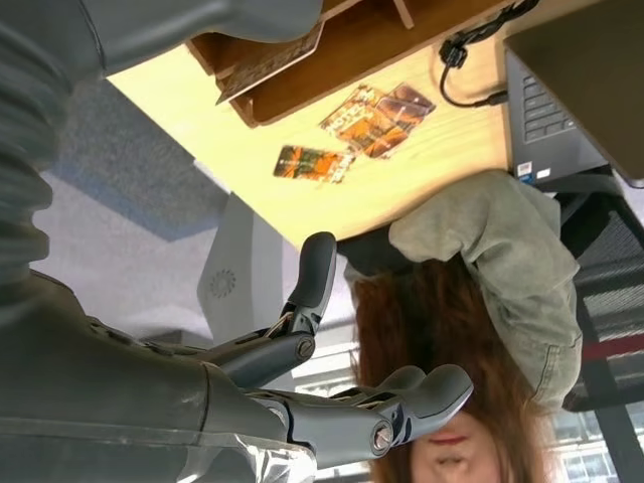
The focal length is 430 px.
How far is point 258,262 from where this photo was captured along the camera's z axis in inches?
52.89

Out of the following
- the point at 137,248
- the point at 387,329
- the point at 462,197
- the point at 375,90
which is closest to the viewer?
the point at 375,90

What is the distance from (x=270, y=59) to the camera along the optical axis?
20.6 centimetres

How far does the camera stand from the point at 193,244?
2.050 metres

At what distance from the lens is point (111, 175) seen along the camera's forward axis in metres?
1.580

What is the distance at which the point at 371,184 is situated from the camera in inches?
21.09

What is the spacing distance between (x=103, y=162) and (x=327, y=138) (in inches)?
51.51

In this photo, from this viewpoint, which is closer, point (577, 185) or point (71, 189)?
point (577, 185)

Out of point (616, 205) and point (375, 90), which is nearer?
point (375, 90)

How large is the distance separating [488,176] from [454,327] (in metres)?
0.229

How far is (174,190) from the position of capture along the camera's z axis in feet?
5.533

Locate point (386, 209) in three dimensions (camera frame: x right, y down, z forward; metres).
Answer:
(0.090, -0.043, 0.592)

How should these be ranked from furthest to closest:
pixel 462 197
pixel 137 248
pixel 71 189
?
pixel 137 248, pixel 71 189, pixel 462 197

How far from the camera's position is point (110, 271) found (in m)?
2.208

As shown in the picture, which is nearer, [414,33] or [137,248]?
[414,33]

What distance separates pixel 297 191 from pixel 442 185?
7.37 inches

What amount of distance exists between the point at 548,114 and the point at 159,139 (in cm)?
127.8

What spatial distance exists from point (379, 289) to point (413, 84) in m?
0.390

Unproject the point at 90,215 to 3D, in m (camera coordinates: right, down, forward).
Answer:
(-0.920, -0.101, 1.779)

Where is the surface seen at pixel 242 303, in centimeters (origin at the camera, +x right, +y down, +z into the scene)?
(-22.7, 17.7, 125.4)

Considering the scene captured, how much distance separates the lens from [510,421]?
1.799ft

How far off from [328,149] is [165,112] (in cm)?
16.4

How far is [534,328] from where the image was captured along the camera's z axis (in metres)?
0.541
